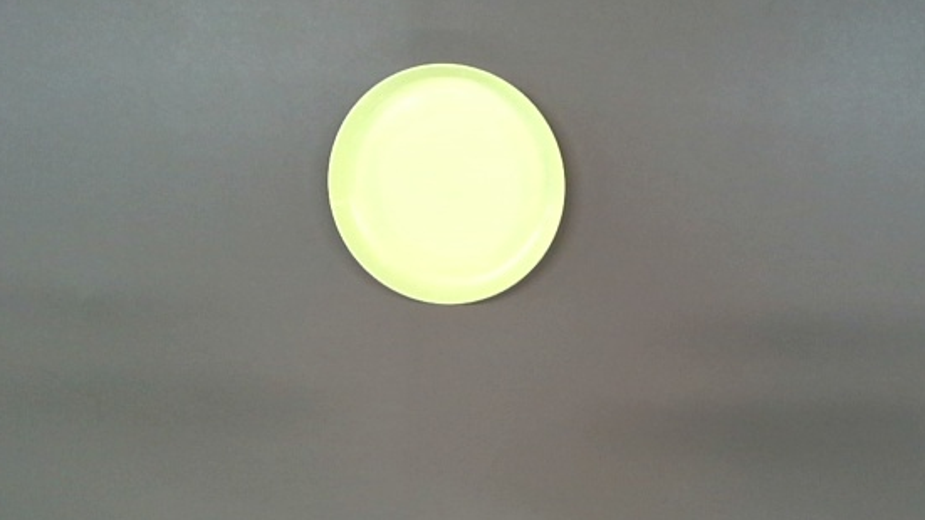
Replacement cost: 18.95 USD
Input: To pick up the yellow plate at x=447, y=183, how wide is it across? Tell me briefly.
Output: I'd put it at 7.2 inches.
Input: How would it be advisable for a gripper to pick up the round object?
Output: Grasp it gently by the rim.
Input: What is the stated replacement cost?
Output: 18.95 USD
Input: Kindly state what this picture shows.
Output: The picture shows an empty, pale yellow-green round plate on a plain grey surface.
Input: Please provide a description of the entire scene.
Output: A single round, pale yellow-green plate with a raised rim rests on a plain grey surface. The plate is in the upper middle part of the view and appears empty. The surrounding surface is otherwise bare, with soft variations in light and shadow.
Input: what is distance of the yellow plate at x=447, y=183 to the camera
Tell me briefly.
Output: 20.2 inches from the camera.
